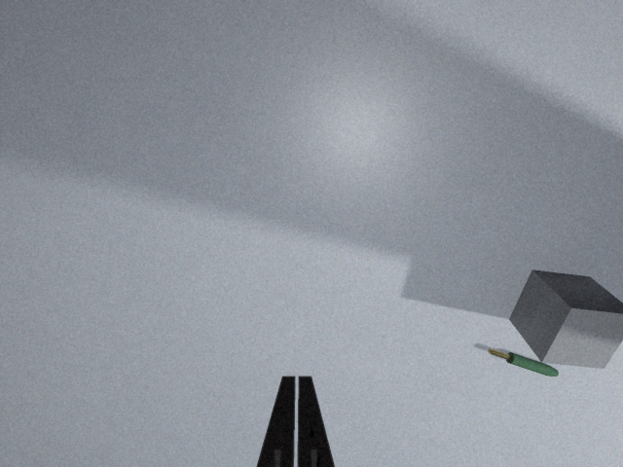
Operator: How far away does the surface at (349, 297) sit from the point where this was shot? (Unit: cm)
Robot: Close to 25.9 centimetres.
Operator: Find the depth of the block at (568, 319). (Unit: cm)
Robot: It's about 22.0 centimetres away.
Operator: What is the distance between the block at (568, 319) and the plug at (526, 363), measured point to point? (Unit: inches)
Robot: Estimated: 3.0 inches.
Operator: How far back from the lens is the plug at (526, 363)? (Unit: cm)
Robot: Close to 28.0 centimetres.
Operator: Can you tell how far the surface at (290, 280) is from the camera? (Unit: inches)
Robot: I'd say 9.9 inches.
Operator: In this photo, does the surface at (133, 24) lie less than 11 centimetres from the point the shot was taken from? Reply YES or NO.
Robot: NO.
